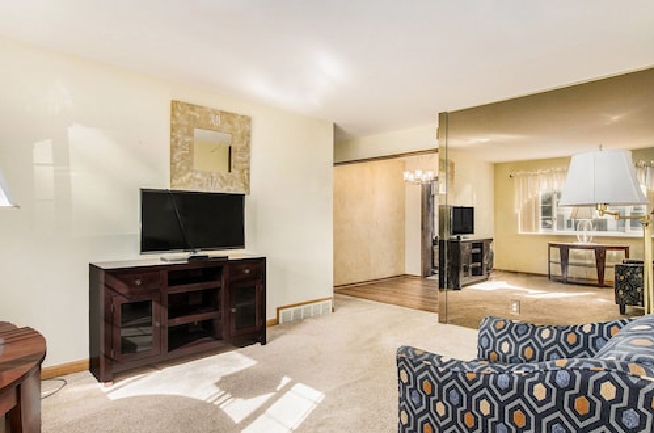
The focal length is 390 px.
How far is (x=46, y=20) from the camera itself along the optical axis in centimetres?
245

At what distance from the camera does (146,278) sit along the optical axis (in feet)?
9.53

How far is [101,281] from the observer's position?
9.09 feet

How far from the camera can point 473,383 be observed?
50.8 inches

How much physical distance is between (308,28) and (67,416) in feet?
9.06

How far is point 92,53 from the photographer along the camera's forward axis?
9.60ft

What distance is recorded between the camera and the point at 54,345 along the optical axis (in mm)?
2911

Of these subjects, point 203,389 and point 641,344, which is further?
point 203,389

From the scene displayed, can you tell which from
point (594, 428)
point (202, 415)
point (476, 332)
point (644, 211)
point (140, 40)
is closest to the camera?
point (594, 428)

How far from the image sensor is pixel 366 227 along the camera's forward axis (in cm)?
725

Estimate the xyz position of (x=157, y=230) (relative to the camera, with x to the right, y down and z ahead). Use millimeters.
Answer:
(-1393, 112, 3230)

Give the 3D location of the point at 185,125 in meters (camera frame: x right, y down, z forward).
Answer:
(-1.30, -0.84, 3.59)

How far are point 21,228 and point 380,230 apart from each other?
5750mm

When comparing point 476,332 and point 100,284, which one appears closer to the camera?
point 100,284

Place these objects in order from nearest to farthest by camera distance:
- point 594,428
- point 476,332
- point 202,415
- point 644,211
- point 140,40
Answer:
point 594,428 → point 202,415 → point 140,40 → point 644,211 → point 476,332

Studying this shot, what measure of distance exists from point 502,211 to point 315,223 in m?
2.18

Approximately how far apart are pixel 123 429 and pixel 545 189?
13.8 ft

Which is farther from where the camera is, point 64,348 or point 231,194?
point 231,194

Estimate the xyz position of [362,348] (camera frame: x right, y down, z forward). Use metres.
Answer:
(0.32, 1.18, 3.46)

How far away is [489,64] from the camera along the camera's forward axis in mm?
3073

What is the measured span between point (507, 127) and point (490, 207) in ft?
2.97

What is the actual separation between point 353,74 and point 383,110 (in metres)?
1.11

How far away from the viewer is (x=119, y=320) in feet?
9.16
